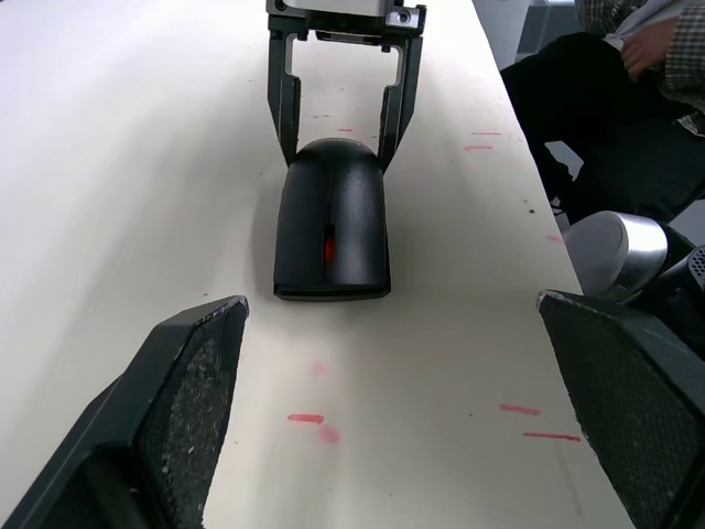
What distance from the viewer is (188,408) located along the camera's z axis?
0.221 ft

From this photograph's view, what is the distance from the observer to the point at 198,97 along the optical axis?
0.378 meters

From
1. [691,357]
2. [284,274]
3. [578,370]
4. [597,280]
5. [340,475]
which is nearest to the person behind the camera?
[691,357]

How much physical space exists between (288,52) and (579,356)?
0.207m

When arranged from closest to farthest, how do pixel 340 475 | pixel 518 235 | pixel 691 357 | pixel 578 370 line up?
pixel 691 357
pixel 578 370
pixel 340 475
pixel 518 235

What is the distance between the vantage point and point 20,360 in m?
0.203

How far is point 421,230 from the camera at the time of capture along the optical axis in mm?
254

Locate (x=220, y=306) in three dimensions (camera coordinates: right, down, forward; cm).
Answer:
(-2.7, 0.9, 8.8)

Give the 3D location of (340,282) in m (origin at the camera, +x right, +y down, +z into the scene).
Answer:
(-0.005, 0.009, 0.205)

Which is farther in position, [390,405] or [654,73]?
[654,73]

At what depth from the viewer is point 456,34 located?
46.4cm

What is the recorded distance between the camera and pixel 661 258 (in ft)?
1.270

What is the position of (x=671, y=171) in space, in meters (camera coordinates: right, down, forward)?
(0.610, -0.177, 0.810)

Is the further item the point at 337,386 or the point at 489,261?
the point at 489,261

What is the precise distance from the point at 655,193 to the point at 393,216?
31.21 inches

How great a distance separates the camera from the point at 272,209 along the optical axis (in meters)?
0.270

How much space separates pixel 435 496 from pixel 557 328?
9.6 cm

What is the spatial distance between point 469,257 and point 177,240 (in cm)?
17.0

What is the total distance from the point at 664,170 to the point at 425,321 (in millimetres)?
852

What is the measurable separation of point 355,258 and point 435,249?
0.186 ft

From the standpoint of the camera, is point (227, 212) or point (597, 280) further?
point (597, 280)

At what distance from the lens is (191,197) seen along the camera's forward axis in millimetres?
282

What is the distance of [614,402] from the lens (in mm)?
74
